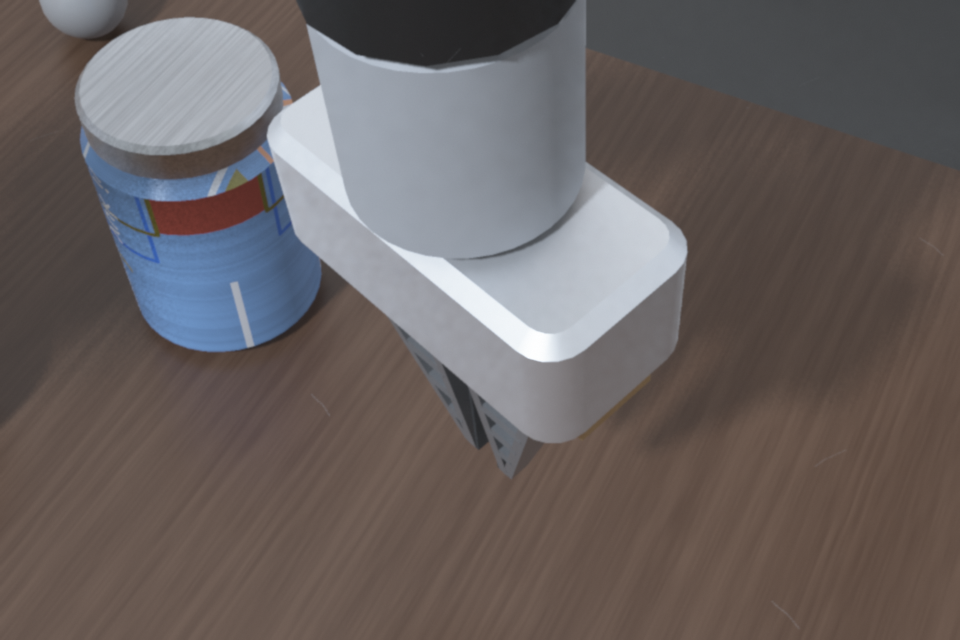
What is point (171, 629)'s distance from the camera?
40.5cm

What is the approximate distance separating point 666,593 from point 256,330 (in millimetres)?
178

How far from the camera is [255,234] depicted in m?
0.425

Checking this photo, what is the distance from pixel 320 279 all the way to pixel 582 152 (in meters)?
0.260

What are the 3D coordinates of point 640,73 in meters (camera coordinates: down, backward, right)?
(-0.114, -0.569, 0.074)

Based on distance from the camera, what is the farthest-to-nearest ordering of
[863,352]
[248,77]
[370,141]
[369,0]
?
[863,352], [248,77], [370,141], [369,0]

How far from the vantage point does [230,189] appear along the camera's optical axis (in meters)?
0.403

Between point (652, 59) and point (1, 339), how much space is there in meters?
1.213

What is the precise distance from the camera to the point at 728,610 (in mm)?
407

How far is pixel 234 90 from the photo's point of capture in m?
0.403

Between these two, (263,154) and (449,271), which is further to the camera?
(263,154)

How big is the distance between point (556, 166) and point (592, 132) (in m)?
0.322

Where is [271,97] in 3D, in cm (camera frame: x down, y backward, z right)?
(-7.3, -40.3, -6.8)

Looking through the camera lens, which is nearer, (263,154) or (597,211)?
(597,211)

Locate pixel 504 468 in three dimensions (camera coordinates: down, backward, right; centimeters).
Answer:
(4.1, -34.1, 0.7)

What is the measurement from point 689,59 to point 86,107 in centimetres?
126.3

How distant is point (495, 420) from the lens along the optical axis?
1.005ft

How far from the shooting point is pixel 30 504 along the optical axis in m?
0.434

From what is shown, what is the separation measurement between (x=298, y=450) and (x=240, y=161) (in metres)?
0.109

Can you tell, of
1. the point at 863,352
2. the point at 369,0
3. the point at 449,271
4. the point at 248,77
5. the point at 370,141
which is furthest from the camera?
the point at 863,352

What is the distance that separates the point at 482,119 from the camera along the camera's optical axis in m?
0.210

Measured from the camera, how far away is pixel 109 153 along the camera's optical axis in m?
0.395

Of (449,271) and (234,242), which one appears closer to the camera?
(449,271)
